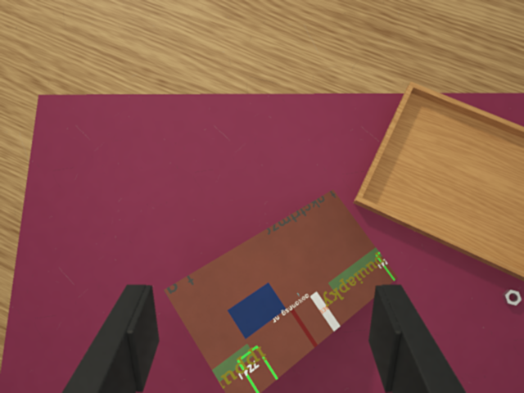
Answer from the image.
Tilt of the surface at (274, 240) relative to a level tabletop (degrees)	28°
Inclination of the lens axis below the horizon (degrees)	79°
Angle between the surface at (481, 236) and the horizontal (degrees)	0°
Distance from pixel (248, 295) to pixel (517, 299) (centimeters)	25.8 cm
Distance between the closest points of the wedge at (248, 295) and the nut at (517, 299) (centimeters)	9.9 cm
